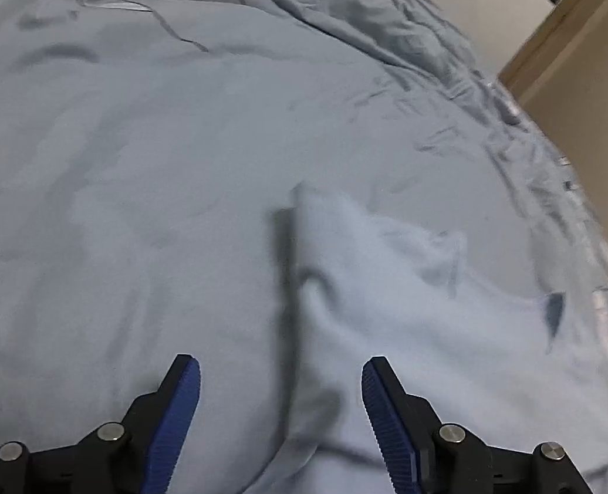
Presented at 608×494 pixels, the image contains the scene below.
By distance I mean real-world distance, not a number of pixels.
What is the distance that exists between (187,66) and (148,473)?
0.925 feet

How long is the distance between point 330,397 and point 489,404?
0.395 feet

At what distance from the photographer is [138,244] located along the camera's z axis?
0.522ft

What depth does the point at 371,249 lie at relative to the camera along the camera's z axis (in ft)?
0.674

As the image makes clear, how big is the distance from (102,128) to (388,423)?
213 millimetres

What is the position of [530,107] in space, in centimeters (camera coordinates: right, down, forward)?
(207.6, -128.7, 264.1)

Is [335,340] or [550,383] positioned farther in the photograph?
[550,383]

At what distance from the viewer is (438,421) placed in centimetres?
8.1

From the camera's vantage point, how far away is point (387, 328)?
0.182m

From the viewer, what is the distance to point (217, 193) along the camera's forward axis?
0.201m

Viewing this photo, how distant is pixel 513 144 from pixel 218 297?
2.079 ft

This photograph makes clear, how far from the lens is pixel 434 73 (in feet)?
1.742

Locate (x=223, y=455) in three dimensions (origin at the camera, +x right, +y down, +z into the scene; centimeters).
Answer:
(-3.1, 8.5, 12.7)

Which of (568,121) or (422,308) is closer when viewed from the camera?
(422,308)

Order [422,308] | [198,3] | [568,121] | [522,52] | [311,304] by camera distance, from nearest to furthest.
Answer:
1. [311,304]
2. [422,308]
3. [198,3]
4. [568,121]
5. [522,52]

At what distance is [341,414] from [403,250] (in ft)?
0.382

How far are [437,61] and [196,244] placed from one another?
546mm

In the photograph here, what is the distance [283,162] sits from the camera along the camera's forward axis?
0.810ft

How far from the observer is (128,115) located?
202mm

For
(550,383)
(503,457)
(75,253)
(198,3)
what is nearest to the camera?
(503,457)

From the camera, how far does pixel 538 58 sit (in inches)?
98.80

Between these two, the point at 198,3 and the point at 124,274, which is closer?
the point at 124,274

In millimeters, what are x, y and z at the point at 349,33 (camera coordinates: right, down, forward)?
(75, -326, 481)
